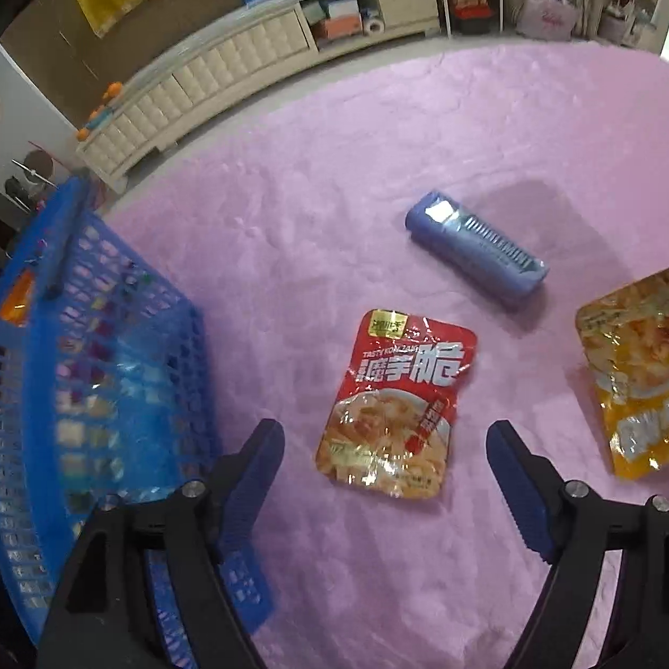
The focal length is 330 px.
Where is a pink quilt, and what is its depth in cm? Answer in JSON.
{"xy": [591, 153], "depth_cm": 16.9}
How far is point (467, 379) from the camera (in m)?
0.14
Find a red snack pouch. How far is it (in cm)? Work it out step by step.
Position in the image: (388, 430)
Edge pixels: (373, 489), (420, 317)
Size in the image = √((420 − 373)² + (489 − 317)²) = 178 px
Physical size ≈ 8.2 cm
Depth = focal length × physical size / size in the image = 330 × 8.2 / 178 = 15.2 cm
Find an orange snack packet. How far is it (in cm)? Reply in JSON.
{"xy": [638, 332], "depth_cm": 11.1}
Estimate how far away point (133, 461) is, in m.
0.09
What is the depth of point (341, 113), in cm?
22.2
